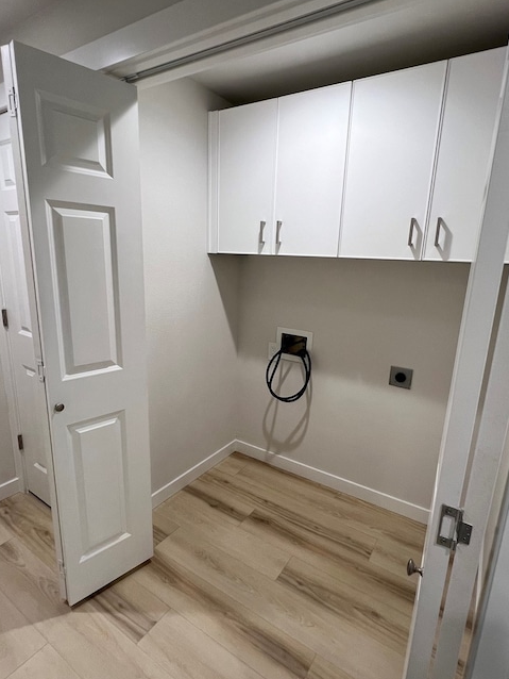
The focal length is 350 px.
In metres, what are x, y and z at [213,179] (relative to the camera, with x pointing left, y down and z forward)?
(0.25, -0.97, 2.13)

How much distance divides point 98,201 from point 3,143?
91 cm

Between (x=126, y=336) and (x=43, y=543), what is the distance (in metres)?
1.32

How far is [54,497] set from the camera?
1407 mm

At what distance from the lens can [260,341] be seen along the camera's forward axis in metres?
2.52

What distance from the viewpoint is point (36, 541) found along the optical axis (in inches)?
76.2

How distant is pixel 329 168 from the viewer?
1767 millimetres

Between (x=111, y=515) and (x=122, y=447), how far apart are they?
0.31m

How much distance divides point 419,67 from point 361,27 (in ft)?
0.97

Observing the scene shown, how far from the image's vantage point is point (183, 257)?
2.10 metres

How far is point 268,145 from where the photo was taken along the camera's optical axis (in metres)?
1.92

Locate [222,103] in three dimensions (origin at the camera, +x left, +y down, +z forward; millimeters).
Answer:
(194, -1452, 2175)

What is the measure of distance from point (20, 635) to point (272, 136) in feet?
8.39

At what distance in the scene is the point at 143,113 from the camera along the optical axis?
176cm

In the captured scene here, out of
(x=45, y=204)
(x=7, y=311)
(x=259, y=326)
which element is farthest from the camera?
(x=259, y=326)

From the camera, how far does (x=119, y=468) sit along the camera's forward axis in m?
1.59

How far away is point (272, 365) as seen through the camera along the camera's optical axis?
8.16 feet

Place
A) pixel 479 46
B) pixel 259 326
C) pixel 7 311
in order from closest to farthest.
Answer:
pixel 479 46, pixel 7 311, pixel 259 326

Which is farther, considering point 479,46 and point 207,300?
point 207,300

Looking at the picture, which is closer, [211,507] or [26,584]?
[26,584]

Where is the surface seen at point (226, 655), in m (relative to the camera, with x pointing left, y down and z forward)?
(0.11, 1.25, 1.39)

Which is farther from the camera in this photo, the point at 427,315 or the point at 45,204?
the point at 427,315

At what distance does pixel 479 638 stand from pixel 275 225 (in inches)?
70.7
